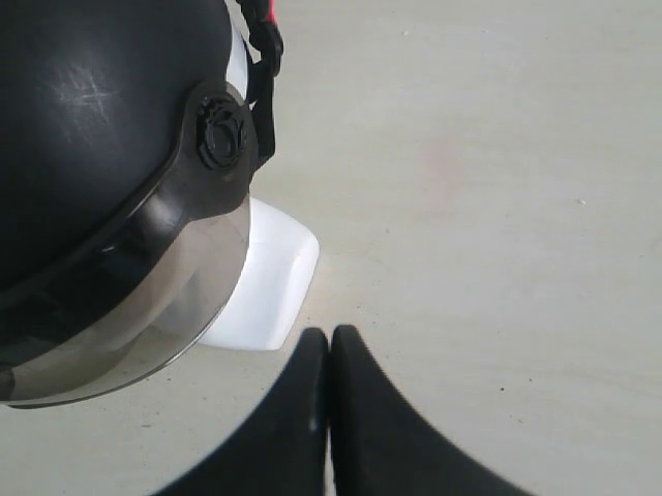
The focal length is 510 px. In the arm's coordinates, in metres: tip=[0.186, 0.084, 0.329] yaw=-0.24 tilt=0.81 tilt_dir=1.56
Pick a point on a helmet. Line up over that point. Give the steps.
Helmet: pixel (137, 119)
Where the gripper would land: (417, 433)
Offset right in the picture ~ -0.081 m
Offset up in the picture ~ 0.097 m
Picture right, in the arm's axes = (cos(yaw), sin(yaw)) = (cos(-0.24), sin(-0.24)) = (0.971, -0.238)
Picture up, in the arm's axes = (-sin(yaw), cos(yaw)) = (0.238, 0.971)
Move = offset right * picture right + offset up * picture up = -0.081 * (0.971, -0.238) + 0.097 * (0.238, 0.971) = (-0.056, 0.113) m
Goal = tip + move = (0.186, 0.084) + (-0.056, 0.113) = (0.130, 0.197) m
Length of the move = sqrt((-0.056)**2 + 0.113**2) = 0.126 m
Lined up already (within 0.02 m)? 0.126 >= 0.02, so no
